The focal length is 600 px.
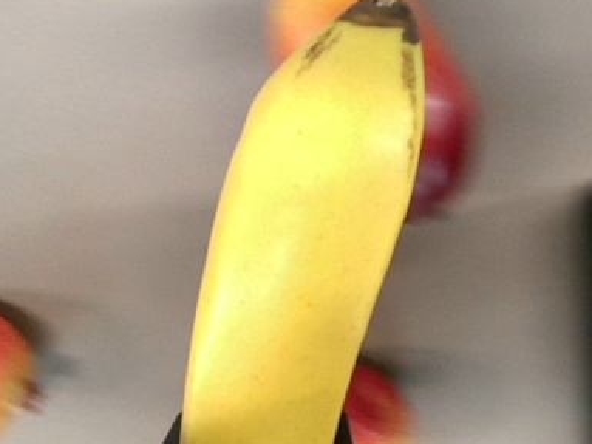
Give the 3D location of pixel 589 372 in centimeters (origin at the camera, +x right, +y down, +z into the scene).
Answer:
(15.1, 7.7, 30.5)

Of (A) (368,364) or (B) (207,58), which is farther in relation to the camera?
(A) (368,364)

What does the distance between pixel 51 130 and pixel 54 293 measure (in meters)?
0.100

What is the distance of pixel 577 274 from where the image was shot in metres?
0.311

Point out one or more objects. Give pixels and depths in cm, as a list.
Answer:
- banana (296, 305): 11.4 cm

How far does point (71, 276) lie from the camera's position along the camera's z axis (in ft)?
1.113

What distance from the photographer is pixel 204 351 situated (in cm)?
12.1

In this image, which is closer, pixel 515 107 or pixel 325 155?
pixel 325 155

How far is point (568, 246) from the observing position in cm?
30.5

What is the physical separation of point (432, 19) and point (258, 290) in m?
0.191

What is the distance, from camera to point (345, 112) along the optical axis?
0.109m

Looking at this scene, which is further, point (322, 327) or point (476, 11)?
point (476, 11)

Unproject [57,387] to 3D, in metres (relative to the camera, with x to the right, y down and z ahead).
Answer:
(-0.151, 0.105, 0.380)

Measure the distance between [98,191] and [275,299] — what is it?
0.224 metres

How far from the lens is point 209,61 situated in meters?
0.277

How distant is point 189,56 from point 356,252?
0.630 ft

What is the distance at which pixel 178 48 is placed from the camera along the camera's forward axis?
276 mm

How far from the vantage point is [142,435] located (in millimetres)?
393
